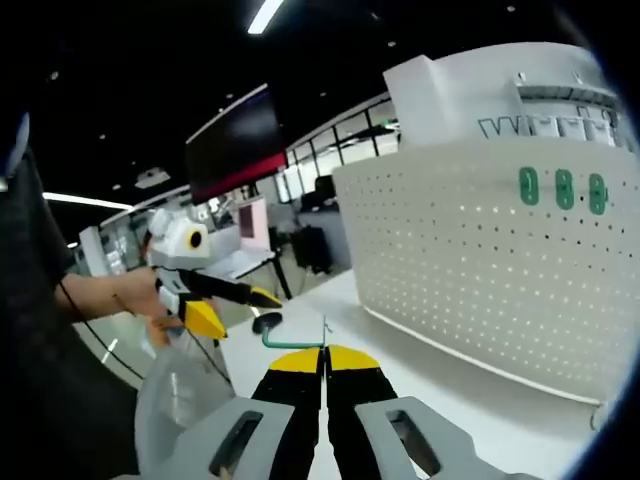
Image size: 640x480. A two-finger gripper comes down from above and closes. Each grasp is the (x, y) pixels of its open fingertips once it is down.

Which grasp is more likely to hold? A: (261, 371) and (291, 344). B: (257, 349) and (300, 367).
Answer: B

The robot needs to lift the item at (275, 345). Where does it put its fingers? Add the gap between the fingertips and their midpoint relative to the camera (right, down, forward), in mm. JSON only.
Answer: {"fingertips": [[268, 365], [287, 349]], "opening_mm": 32, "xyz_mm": [-54, 130, 223]}

